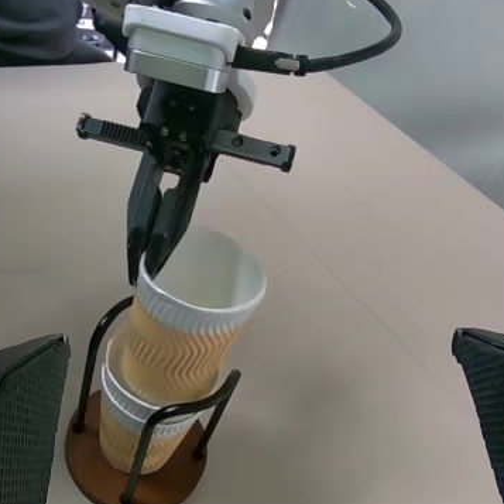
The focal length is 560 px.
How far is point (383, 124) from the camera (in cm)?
87.8
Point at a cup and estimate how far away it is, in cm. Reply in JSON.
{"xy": [191, 311], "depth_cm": 27.3}
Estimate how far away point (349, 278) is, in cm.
58.9
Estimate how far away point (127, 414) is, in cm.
31.7
